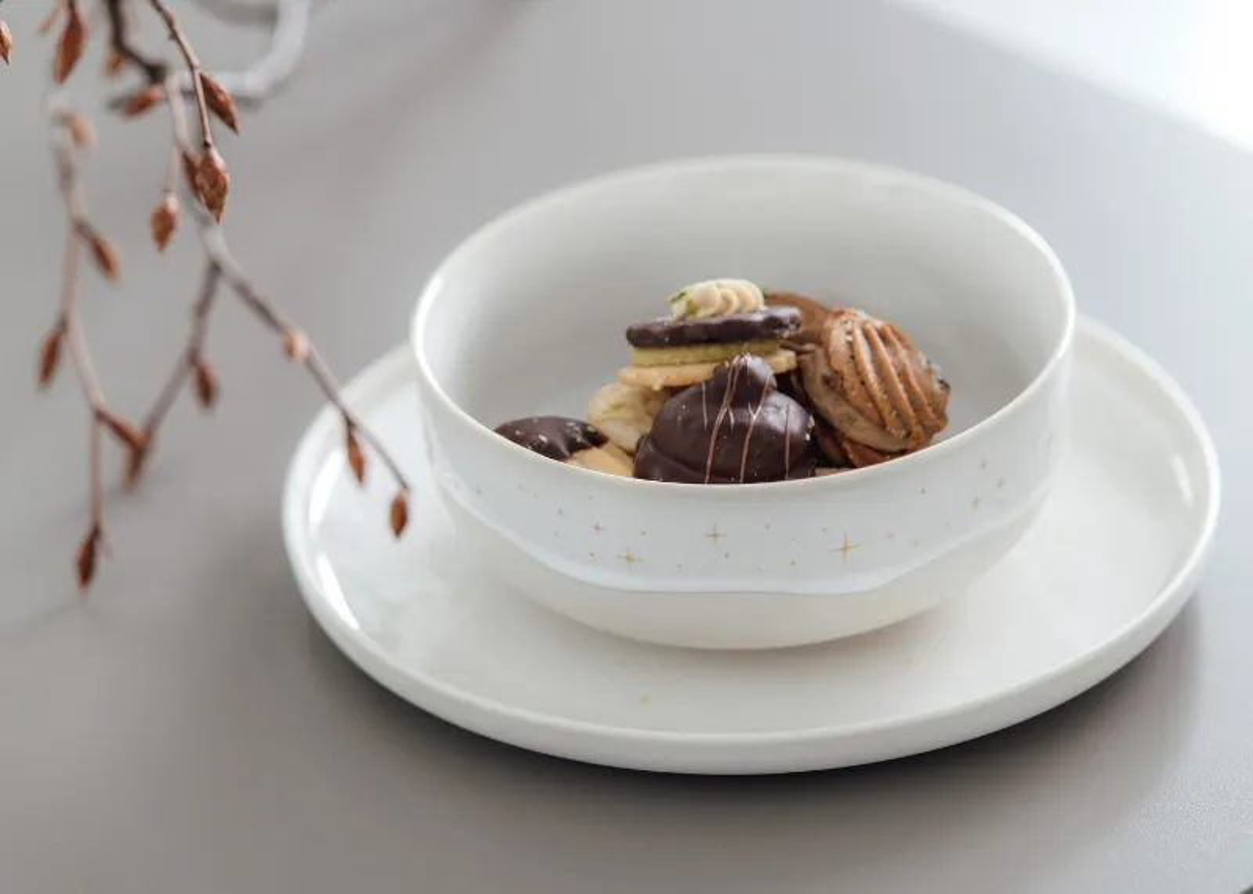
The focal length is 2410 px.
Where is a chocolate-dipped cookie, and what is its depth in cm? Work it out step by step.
Location: (708, 335)
Opposite edges: (619, 371), (798, 310)
Span in the image = sqrt((798 - 619)^2 + (371 - 310)^2) = 189 px
Real span ≈ 4.5 cm
Depth = focal length * real span / span in the image = 2410 * 4.5 / 189 = 57.4 cm
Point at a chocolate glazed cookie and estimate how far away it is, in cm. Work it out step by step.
Location: (729, 431)
Opposite edges: (639, 447), (812, 418)
Span in the image = sqrt((812 - 639)^2 + (447 - 418)^2) = 175 px
Real span ≈ 3.9 cm
Depth = focal length * real span / span in the image = 2410 * 3.9 / 175 = 53.7 cm
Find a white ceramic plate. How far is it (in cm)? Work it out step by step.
Location: (772, 697)
Opposite edges: (334, 634), (1198, 572)
Span in the image = sqrt((1198 - 334)^2 + (634 - 572)^2) = 866 px
Real span ≈ 19.9 cm
Depth = focal length * real span / span in the image = 2410 * 19.9 / 866 = 55.4 cm
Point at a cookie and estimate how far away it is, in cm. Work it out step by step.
Location: (693, 371)
Opposite edges: (617, 379), (794, 359)
Span in the image = sqrt((794 - 617)^2 + (379 - 359)^2) = 178 px
Real span ≈ 4.3 cm
Depth = focal length * real span / span in the image = 2410 * 4.3 / 178 = 58.2 cm
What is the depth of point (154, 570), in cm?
60.5
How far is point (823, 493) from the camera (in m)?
0.51
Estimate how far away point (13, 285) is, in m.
0.75
